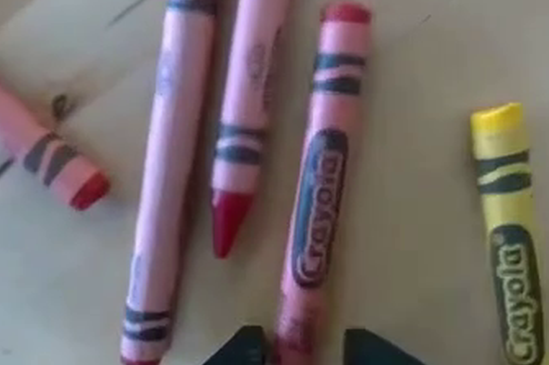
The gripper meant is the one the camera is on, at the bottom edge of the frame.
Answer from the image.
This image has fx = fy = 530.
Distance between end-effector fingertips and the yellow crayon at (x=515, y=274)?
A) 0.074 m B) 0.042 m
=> B) 0.042 m
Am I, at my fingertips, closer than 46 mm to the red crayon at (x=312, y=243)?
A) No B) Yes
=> B) Yes
